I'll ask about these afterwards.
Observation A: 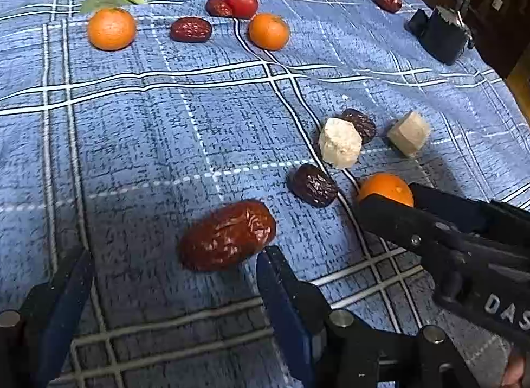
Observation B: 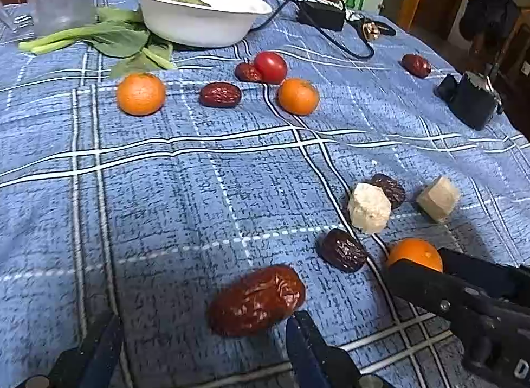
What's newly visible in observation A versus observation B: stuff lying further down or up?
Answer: down
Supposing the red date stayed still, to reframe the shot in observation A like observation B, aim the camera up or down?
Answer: up
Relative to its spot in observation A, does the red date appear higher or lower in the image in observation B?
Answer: lower
